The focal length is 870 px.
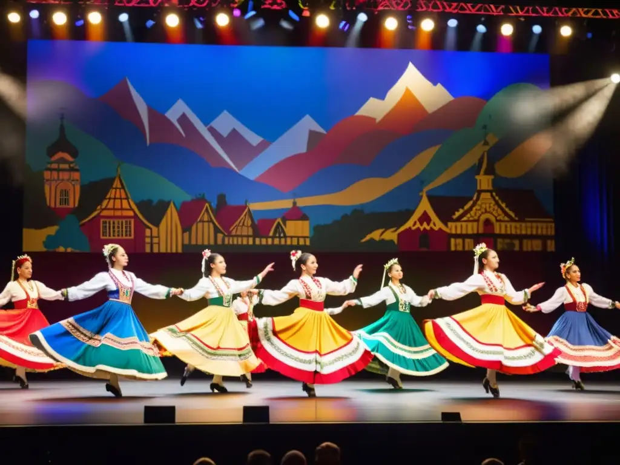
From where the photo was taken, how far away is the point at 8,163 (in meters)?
9.07

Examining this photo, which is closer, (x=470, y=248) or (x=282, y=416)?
(x=282, y=416)

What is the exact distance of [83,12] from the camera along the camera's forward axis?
29.0 ft

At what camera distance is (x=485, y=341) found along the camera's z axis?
7.04m

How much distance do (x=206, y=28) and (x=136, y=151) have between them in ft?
4.91

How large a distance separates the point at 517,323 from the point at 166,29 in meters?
4.76

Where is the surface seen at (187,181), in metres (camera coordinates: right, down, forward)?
(-1.28, -0.54, 9.07)

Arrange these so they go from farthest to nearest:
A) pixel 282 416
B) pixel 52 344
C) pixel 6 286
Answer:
pixel 6 286 → pixel 52 344 → pixel 282 416

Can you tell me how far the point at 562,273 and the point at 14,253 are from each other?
5.72 metres

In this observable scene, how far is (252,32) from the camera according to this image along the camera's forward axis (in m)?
9.27

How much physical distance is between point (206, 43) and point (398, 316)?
11.7 ft

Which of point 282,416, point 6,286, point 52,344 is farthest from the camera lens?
point 6,286

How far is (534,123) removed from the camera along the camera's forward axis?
9375 millimetres

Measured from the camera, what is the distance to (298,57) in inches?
366

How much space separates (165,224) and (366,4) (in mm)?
3042

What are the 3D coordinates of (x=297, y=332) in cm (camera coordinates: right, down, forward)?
(-10, 82, 707)

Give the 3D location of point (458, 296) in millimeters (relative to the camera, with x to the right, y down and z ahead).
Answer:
(1292, 555, 7531)

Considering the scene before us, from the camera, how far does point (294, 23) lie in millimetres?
9281

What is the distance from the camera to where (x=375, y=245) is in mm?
9172

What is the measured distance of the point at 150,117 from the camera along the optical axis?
29.8 ft

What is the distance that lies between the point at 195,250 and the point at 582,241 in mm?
4225

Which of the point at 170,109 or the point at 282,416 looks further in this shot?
the point at 170,109
